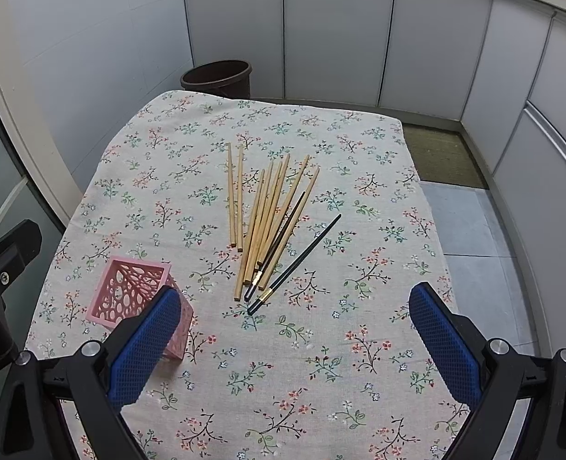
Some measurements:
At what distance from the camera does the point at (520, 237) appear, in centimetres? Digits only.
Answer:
64.0
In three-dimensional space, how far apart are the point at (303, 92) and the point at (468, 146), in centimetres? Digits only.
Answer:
75.6
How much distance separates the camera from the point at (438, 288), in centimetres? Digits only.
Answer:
33.1
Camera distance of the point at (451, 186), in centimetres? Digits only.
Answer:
89.4
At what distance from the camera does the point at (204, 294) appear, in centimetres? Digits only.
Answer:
34.7
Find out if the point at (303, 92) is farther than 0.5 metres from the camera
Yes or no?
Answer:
yes
